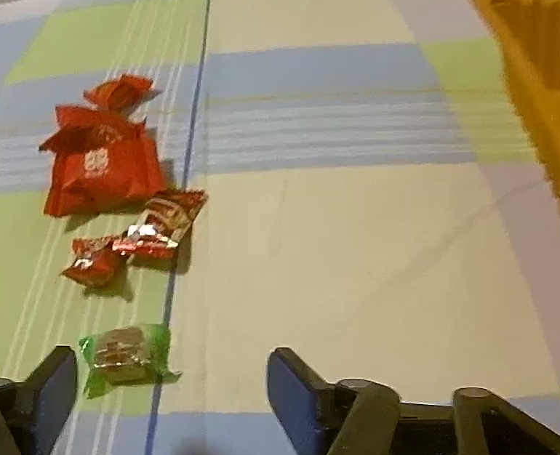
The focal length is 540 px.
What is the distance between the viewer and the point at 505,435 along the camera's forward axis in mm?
82

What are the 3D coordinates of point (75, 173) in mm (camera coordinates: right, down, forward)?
(-114, -31, 289)

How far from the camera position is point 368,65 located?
15.28 inches

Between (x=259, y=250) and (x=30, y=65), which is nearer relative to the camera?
(x=259, y=250)

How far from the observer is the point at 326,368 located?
223mm

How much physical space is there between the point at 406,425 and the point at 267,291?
167 millimetres

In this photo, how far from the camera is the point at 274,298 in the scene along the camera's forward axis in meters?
0.250

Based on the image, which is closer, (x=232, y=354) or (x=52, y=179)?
(x=232, y=354)

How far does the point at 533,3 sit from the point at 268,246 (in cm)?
24.3

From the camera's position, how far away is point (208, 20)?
467 mm

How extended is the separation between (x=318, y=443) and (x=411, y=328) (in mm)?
145

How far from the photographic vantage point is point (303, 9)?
464 mm

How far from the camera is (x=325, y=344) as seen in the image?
23.1 centimetres

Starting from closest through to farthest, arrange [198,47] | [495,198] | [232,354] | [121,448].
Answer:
1. [121,448]
2. [232,354]
3. [495,198]
4. [198,47]

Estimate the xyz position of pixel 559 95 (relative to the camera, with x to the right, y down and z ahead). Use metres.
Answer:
(0.204, -0.091, 0.346)

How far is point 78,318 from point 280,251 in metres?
0.104

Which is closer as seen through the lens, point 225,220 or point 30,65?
point 225,220

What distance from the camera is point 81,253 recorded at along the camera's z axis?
0.865 ft

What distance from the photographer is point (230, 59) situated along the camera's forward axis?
0.411 m

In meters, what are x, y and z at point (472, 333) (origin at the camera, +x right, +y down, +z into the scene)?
(0.086, 0.045, 0.228)

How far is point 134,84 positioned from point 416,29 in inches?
9.17

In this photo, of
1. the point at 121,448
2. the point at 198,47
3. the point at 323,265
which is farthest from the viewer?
the point at 198,47

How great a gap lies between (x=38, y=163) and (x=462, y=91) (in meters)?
0.293
